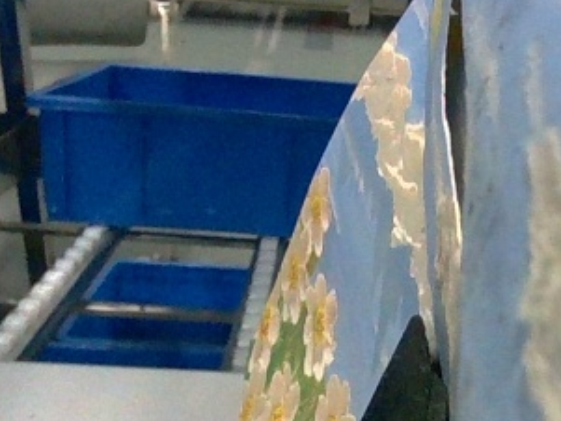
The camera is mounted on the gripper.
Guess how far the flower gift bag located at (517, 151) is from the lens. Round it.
About 8 cm.

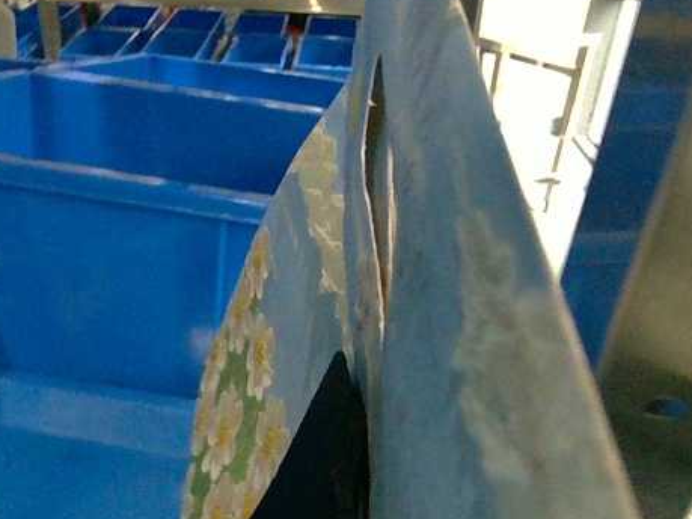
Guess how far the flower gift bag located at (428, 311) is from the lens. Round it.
About 7 cm.

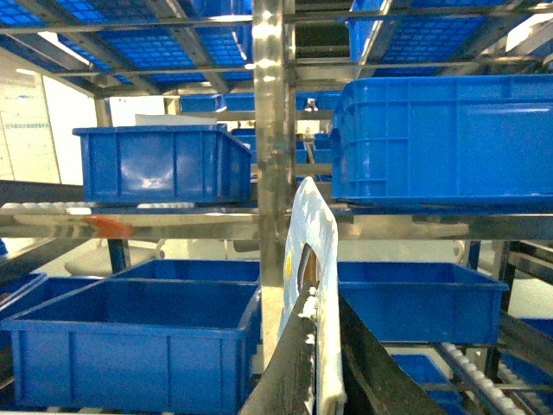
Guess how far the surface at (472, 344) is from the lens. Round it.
About 97 cm.

